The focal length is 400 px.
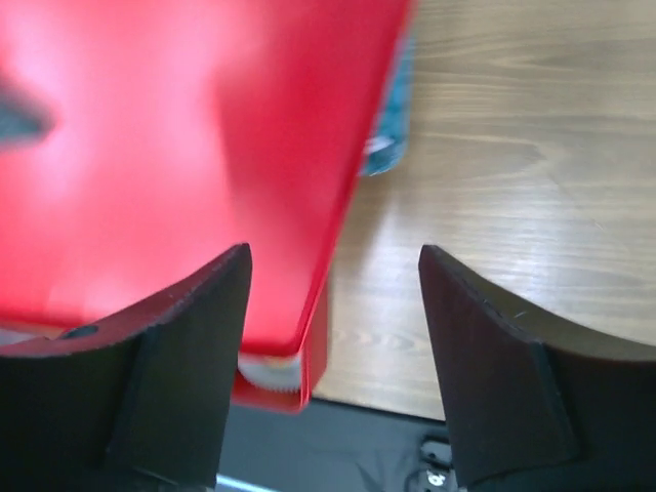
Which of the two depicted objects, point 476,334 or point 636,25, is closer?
point 476,334

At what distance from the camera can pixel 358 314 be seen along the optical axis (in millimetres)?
382

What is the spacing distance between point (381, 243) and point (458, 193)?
8.0 cm

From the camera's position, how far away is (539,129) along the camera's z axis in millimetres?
318

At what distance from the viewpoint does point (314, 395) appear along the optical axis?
401 mm

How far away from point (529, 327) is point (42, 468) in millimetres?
82

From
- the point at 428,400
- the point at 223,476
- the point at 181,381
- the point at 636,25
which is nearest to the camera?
the point at 181,381

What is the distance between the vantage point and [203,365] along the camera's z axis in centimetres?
10.2

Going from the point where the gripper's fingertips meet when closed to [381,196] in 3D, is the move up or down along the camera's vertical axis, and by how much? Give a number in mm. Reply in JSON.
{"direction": "up", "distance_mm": 65}

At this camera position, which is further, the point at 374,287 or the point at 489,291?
the point at 374,287

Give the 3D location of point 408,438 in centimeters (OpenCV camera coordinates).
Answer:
(7.3, 18.1, 38.3)

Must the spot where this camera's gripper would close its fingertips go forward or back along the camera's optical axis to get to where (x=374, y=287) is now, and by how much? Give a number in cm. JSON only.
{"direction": "forward", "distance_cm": 22.5}

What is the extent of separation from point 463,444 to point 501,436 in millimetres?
27

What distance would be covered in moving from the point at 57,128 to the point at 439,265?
195mm

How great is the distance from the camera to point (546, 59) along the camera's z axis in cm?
30.9

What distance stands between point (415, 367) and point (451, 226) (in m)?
0.136

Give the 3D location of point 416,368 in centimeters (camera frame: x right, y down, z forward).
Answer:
(7.9, 11.1, 37.4)

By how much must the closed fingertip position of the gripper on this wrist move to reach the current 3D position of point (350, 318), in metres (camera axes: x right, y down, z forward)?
(0.018, 0.049, 0.235)

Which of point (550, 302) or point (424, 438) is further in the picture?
point (424, 438)

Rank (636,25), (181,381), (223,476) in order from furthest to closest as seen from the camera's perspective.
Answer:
(223,476) → (636,25) → (181,381)

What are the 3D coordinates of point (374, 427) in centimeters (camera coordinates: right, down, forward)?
(4.1, 17.5, 39.2)

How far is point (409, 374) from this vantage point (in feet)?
1.236

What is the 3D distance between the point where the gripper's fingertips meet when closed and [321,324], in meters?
0.210

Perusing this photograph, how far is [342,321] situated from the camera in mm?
386

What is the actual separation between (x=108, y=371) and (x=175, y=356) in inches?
0.95

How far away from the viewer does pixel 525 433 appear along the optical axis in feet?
0.231

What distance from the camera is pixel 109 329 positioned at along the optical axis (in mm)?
73
